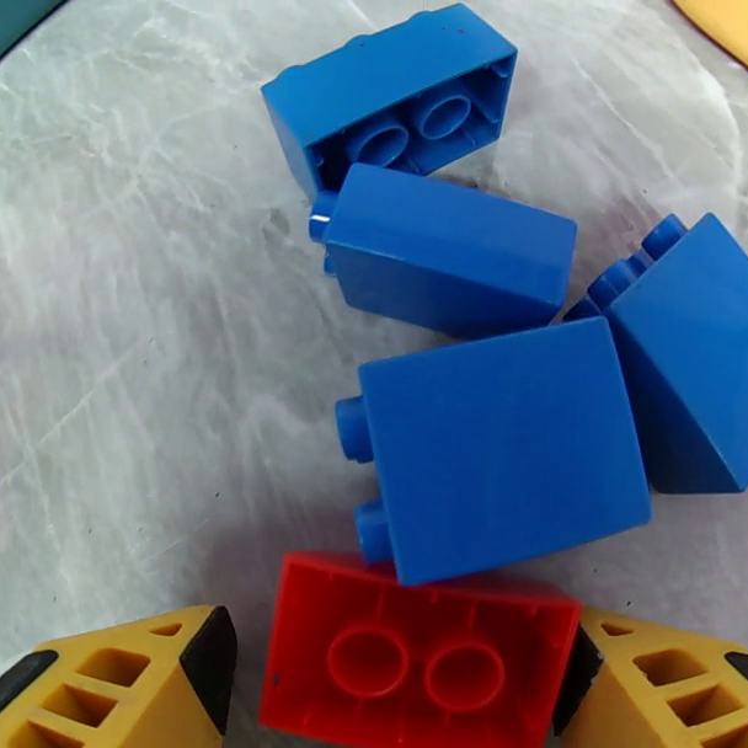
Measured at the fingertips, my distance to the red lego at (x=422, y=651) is 2.2 centimetres.
